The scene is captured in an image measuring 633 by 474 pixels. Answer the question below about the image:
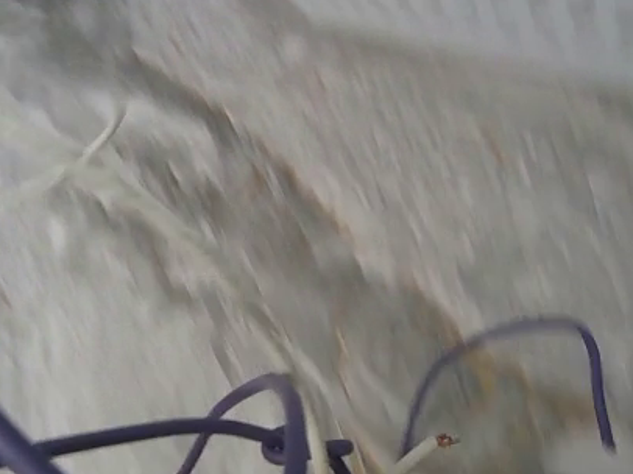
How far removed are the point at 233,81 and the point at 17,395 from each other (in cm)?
14.0

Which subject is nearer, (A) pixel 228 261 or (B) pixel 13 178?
(A) pixel 228 261

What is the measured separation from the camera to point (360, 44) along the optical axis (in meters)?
0.226

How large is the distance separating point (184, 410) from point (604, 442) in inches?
4.32

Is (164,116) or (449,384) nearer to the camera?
(449,384)

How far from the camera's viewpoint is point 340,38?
0.760ft

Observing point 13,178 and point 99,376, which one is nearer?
point 99,376

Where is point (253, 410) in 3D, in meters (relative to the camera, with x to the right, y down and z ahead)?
(-0.018, 0.051, 0.174)

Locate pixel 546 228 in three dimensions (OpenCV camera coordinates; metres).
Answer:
(0.060, -0.002, 0.163)

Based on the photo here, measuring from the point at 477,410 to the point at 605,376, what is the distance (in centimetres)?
3.0

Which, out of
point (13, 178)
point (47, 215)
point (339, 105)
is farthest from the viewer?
point (13, 178)

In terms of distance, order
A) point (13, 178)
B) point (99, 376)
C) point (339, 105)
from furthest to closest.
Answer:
point (13, 178) > point (339, 105) > point (99, 376)

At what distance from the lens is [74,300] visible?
0.212m

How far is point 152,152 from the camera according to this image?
0.782 ft

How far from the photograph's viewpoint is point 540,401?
0.460 feet

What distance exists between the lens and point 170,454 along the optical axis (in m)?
0.167

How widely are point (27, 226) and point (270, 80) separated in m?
0.114

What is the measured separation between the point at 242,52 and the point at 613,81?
13.9 cm

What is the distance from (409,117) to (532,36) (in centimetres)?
4.6

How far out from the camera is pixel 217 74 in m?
0.249

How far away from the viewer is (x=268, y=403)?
6.86 inches

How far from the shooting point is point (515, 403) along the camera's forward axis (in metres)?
0.142

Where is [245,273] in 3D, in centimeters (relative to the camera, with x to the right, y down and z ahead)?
(-2.2, 1.2, 19.1)
